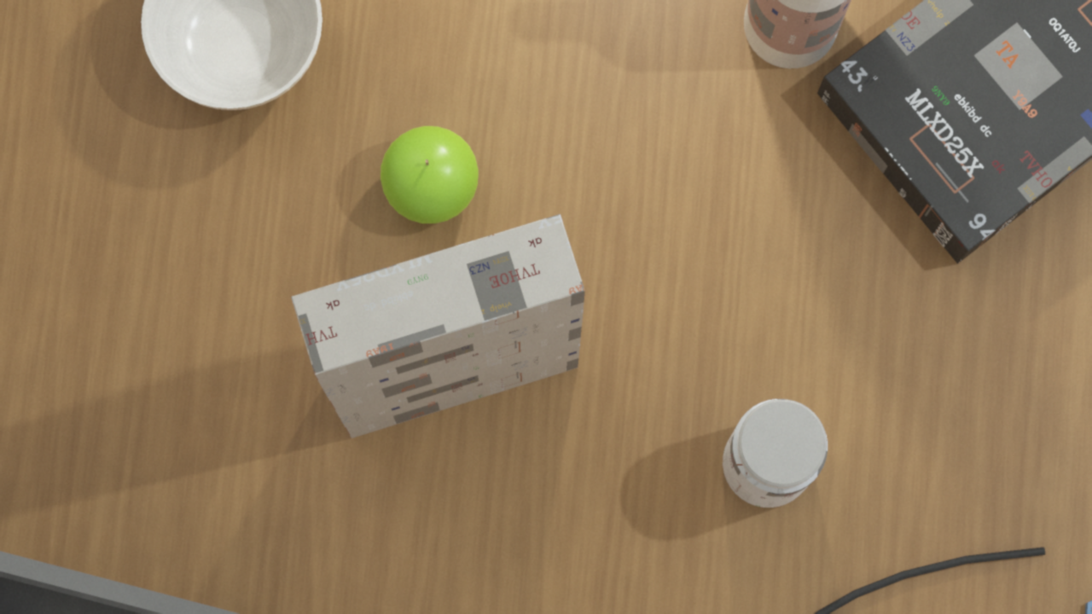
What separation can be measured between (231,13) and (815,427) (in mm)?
583

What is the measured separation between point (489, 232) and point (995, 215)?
39.5cm

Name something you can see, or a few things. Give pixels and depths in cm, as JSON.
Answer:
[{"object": "jar", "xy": [775, 453], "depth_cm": 179.5}]

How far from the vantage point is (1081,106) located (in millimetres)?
1922

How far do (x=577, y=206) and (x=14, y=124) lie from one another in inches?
17.91

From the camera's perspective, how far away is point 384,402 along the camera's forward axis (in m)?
1.807

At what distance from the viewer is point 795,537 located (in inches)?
75.24

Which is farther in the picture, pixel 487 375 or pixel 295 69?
pixel 295 69

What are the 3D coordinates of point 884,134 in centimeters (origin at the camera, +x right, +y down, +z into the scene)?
(26.3, -13.4, 191.7)

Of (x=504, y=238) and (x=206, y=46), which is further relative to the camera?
(x=206, y=46)

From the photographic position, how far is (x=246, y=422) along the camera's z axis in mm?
1927

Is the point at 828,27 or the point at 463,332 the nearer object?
the point at 463,332

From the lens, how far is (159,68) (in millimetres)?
1920

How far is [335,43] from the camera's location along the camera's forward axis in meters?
1.982

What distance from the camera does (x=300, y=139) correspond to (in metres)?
1.968

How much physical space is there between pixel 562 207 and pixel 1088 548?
48.8 centimetres

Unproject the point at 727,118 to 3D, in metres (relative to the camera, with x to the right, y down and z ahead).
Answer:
(0.145, -0.151, 1.972)

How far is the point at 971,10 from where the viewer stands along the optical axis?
193.5 cm
